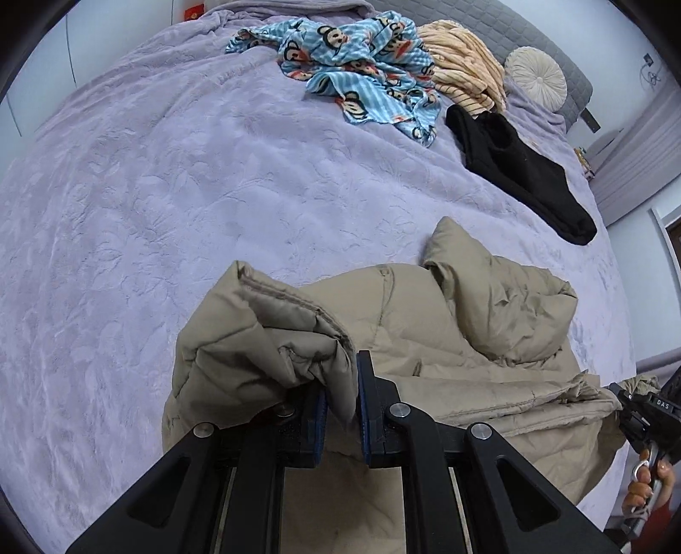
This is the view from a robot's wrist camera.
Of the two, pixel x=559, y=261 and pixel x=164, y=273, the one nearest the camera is pixel x=164, y=273.
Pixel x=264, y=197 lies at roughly 250 mm from the camera.
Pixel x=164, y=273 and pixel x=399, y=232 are 242 mm apart.
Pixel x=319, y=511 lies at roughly 128 mm from the camera.
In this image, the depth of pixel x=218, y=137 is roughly 263 mm.
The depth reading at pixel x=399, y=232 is 283 mm.
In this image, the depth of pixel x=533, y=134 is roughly 639 mm.
